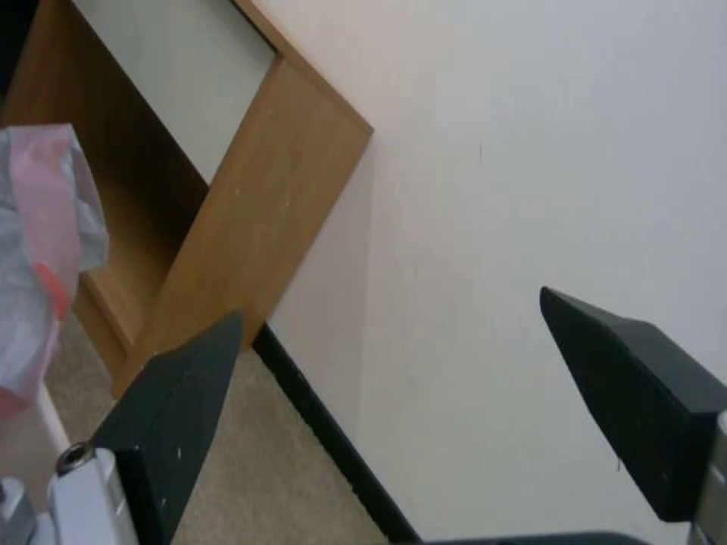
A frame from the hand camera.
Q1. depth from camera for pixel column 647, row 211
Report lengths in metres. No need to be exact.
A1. 0.57 metres.

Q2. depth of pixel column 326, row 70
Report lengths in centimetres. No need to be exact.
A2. 74 centimetres.

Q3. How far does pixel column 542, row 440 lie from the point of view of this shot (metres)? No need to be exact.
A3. 0.64 metres.

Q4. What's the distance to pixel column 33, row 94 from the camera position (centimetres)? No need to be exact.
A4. 59 centimetres.

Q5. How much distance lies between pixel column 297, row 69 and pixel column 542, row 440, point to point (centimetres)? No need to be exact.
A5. 59 centimetres.

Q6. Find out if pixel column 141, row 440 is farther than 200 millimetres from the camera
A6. No.

